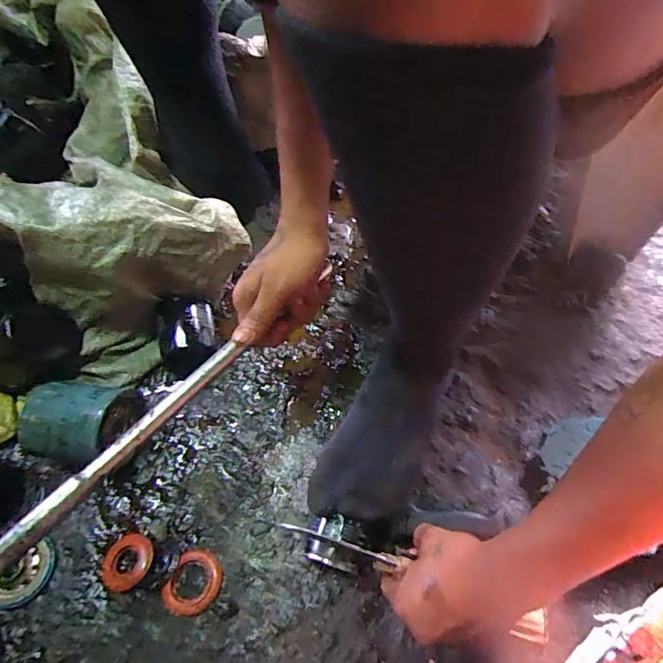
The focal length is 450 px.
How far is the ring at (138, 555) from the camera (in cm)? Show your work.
Opposite edges: (126, 534), (126, 591)
Real span ~ 5.6 cm
Span in pixels = 591 - 534 = 57 px
Depth = focal length * real span / span in pixels = 450 * 5.6 / 57 = 44.2 cm
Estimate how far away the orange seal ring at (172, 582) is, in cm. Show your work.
Opposite edges: (211, 552), (174, 615)
Real span ~ 7.0 cm
Span in pixels = sqrt((211 - 174)**2 + (615 - 552)**2) = 73 px
Depth = focal length * real span / span in pixels = 450 * 7.0 / 73 = 43.2 cm
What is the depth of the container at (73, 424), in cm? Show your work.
Opposite edges: (18, 415), (143, 415)
Real span ~ 12.6 cm
Span in pixels = 143 - 18 = 125 px
Depth = focal length * real span / span in pixels = 450 * 12.6 / 125 = 45.4 cm
